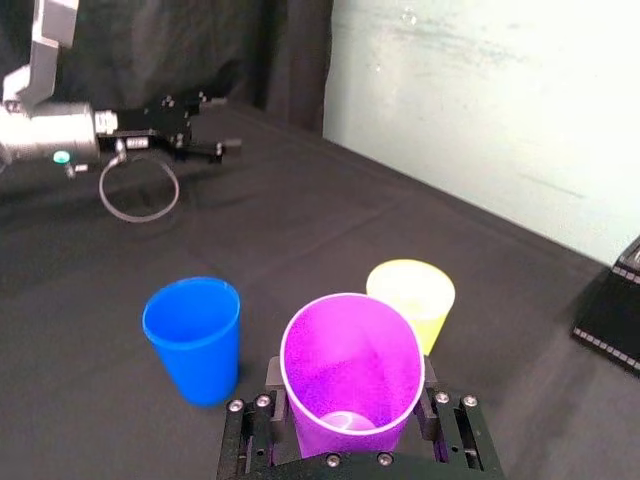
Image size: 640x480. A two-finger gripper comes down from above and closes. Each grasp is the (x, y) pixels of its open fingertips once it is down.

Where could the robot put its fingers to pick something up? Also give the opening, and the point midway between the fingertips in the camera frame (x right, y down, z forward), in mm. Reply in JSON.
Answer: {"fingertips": [[135, 356], [256, 322]], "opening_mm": 85, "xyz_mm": [-89, 66, 282]}

